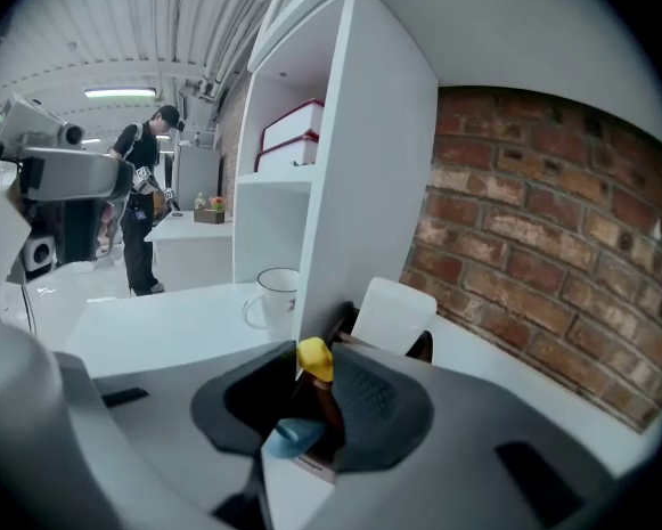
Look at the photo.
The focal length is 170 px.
[INFO] range offset the spot at pixel <457, 302> behind the spot at pixel <428, 336>: 153 mm
[INFO] the yellow cap at <315, 358> depth estimate: 105 mm
[INFO] nearer to lens (the spot at pixel <344, 112> / the spot at pixel <239, 282>): the spot at pixel <344, 112>
[INFO] estimated depth of the spot at pixel <357, 115>: 120 mm
[INFO] sensor-to-spot at pixel <390, 122> distance: 150 mm
